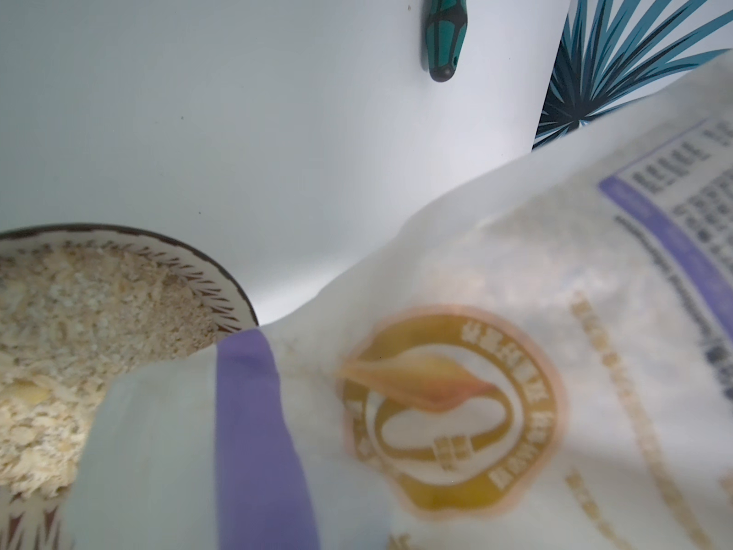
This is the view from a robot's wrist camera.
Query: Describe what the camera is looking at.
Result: A pale plastic bag with printed text and a round logo fills much of the view, above a white surface. To the left is a patterned bowl full of dry flakes that look like oats. A green and black object and a spiky leaf design can be seen towards the top.
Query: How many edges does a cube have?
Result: A cube has twelve edges.
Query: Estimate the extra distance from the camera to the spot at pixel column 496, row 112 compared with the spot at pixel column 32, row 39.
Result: Around 30.5 cm deeper.
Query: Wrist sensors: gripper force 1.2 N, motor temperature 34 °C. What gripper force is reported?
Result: The reported gripper force is 1.2 N.
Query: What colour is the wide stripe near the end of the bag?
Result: Purple.
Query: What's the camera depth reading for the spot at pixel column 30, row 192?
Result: It's 10.0 cm away.
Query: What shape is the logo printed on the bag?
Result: The logo is roughly circular, like a ring.
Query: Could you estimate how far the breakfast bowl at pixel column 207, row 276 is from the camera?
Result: Depth: 11.0 cm.
